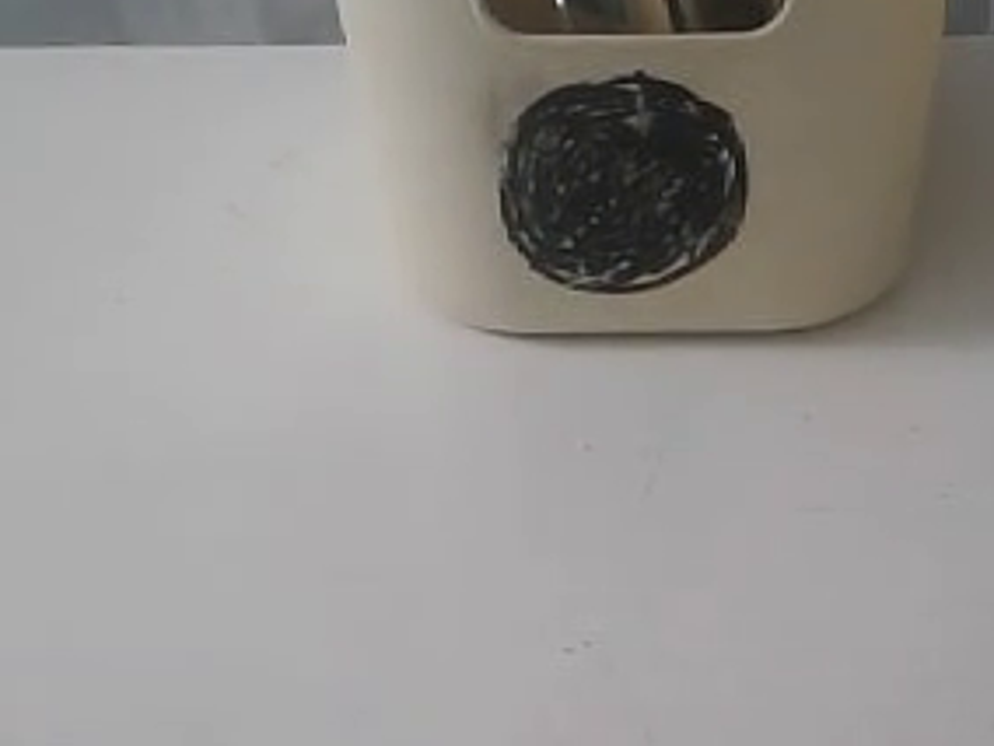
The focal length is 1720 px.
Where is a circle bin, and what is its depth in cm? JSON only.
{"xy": [680, 176], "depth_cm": 45.8}
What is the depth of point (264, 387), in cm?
48.7
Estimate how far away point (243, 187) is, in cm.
59.3
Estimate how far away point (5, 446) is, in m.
0.463
